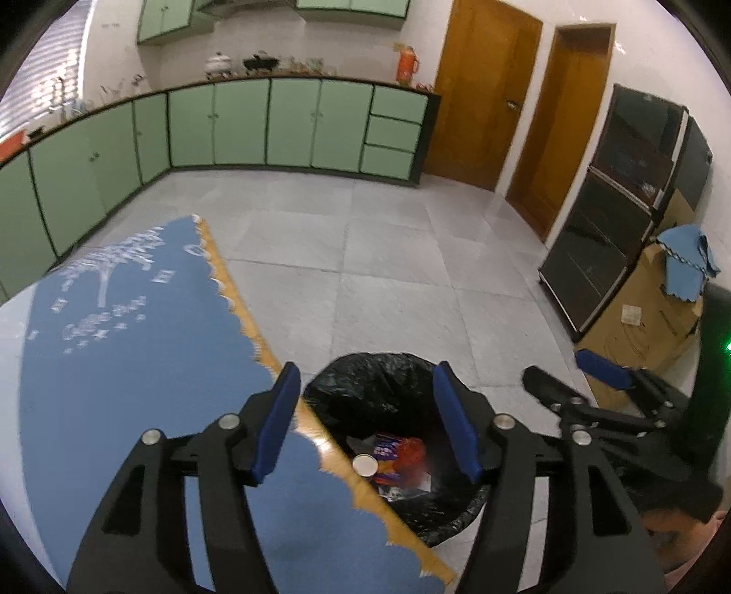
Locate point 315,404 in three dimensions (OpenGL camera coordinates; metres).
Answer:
(-0.082, -0.162, -0.409)

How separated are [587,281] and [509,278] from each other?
17.36 inches

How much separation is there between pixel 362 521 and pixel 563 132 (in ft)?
9.12

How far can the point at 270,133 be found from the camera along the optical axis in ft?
5.66

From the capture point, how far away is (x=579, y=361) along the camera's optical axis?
18.4 cm

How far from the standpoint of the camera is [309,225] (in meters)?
1.40

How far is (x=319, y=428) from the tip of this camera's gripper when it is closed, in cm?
10.6

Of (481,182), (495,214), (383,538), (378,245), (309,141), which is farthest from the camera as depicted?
(481,182)

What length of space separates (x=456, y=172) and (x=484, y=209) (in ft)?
2.14

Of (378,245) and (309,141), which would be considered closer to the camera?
(378,245)

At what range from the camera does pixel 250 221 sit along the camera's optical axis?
1.35 meters

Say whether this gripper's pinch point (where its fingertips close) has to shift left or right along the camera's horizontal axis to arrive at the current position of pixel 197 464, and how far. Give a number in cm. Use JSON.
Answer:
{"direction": "left", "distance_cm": 4.7}

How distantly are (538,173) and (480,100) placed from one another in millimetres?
876

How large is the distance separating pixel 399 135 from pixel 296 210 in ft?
3.16

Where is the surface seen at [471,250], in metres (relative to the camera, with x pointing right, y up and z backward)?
(0.587, 0.281, -1.498)

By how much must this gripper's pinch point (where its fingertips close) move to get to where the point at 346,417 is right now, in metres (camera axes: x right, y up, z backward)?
(-0.037, -0.175, -0.338)

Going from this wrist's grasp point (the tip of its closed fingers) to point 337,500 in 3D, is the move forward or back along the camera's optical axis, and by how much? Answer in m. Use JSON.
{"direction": "forward", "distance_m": 0.025}

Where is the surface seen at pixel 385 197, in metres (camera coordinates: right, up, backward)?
(0.125, 0.702, -1.829)

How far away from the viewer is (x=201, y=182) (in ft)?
5.54

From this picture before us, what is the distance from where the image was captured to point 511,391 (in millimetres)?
842

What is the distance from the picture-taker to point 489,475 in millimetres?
60

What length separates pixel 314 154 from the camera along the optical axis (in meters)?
1.87

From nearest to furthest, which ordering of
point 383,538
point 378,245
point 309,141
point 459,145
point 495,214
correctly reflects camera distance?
point 383,538
point 378,245
point 309,141
point 495,214
point 459,145

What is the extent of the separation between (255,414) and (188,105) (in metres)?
2.51

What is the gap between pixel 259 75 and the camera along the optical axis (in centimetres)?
141.3

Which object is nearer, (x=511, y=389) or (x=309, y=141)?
(x=511, y=389)

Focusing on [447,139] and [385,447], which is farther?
[447,139]
